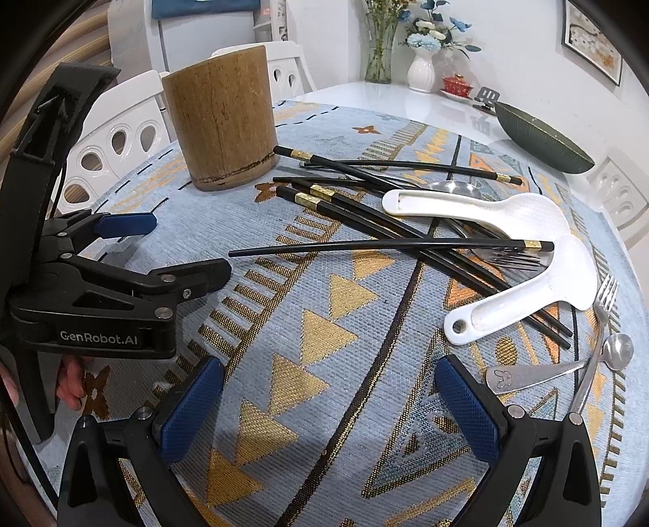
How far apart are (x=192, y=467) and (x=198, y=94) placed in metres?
0.243

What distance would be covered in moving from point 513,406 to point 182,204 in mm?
273

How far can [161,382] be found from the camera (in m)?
0.108

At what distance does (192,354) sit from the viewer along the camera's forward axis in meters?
0.118

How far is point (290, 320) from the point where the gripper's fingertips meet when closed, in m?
0.027

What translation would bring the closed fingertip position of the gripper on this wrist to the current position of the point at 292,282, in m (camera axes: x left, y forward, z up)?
(0.021, 0.015, 0.039)

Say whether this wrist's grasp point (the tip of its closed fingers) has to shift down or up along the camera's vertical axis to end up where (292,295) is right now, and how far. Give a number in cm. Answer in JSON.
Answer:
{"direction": "up", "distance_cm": 3.2}

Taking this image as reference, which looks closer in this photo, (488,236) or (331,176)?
(488,236)

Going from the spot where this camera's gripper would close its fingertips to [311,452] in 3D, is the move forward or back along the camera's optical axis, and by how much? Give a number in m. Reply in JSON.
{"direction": "back", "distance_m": 0.038}

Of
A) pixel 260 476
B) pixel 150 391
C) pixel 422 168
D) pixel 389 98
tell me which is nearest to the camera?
pixel 260 476

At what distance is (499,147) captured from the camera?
0.336m

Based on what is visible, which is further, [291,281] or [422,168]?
[422,168]

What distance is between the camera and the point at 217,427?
0.316 ft

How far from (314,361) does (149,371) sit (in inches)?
3.78

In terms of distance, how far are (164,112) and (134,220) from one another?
41.0 centimetres

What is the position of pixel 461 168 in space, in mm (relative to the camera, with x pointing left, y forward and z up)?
(-146, 220, 128)

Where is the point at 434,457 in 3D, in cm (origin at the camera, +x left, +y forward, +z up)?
(-4.9, 8.7, -7.7)

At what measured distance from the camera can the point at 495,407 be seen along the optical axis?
0.064 metres

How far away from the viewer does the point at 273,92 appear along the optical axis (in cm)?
53.3

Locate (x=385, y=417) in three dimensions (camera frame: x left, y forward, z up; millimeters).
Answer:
(-27, 100, -59)

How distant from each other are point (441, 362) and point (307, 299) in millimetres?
77

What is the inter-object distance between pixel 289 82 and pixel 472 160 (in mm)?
621

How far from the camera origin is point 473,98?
0.565 m

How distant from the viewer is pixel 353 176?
7.88 inches

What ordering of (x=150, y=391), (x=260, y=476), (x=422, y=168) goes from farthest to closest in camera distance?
(x=422, y=168) → (x=150, y=391) → (x=260, y=476)

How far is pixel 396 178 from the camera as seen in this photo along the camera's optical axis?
21.0 cm

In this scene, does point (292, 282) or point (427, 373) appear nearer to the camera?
point (427, 373)
